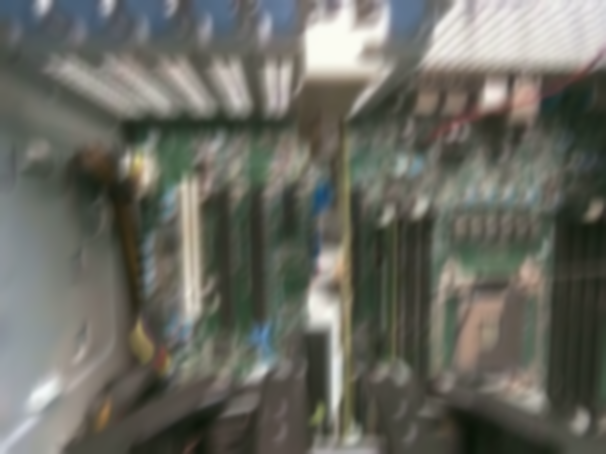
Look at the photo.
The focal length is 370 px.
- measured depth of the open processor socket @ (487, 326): 0.252 m
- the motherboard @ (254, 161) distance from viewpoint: 0.235 m
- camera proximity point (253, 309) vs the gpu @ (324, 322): The gpu @ (324, 322)
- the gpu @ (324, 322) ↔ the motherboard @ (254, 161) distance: 0.138 m
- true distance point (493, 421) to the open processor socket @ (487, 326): 0.187 m
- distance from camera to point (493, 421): 0.085 m
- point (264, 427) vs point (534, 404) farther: Point (534, 404)
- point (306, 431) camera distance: 0.076 m
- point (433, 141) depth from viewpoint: 0.225 m
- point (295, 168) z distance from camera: 0.237 m
